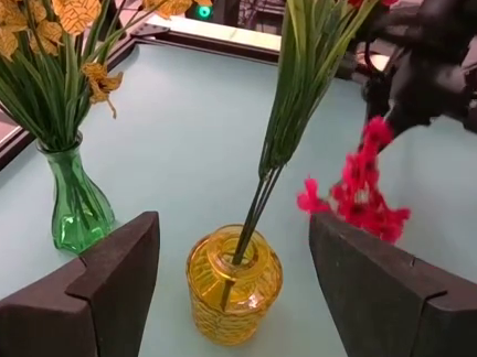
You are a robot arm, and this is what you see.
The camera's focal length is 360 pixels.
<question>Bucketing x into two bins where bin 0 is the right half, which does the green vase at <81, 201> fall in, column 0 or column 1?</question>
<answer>column 1</answer>
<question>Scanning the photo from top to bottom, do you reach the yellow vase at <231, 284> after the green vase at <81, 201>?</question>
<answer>yes</answer>
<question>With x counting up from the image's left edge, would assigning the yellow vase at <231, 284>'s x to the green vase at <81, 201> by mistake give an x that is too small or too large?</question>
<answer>too large</answer>
